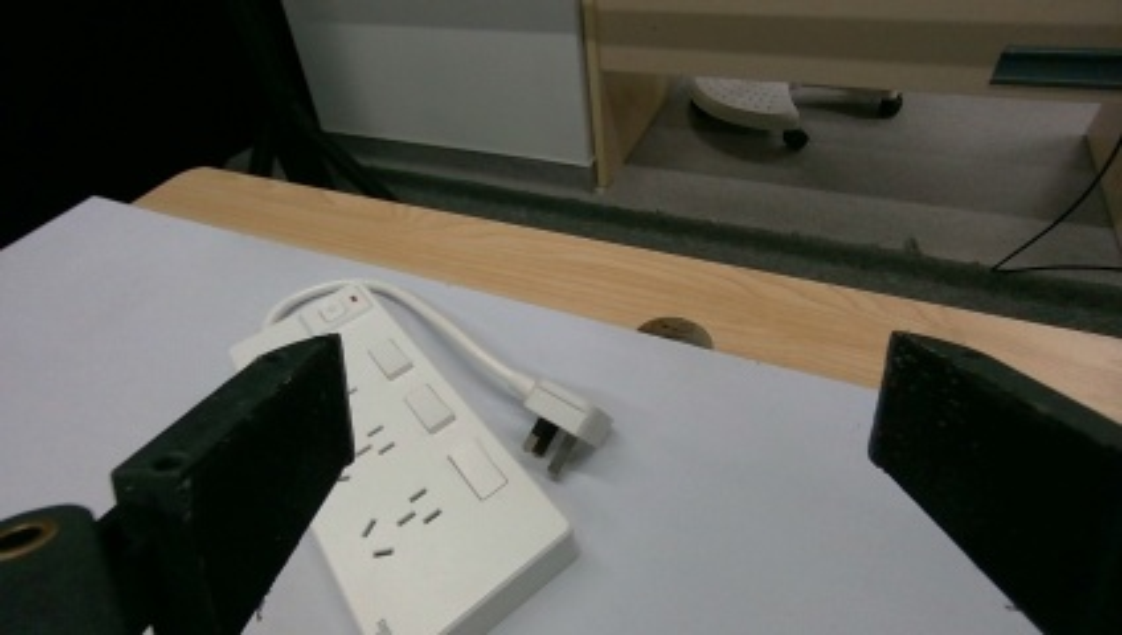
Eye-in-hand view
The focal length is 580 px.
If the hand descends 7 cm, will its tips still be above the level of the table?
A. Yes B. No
A
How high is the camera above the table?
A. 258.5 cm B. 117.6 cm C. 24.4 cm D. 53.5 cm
C
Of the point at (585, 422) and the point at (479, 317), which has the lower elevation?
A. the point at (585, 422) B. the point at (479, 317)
B
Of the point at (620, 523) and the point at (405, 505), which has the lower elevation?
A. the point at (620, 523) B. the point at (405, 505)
A
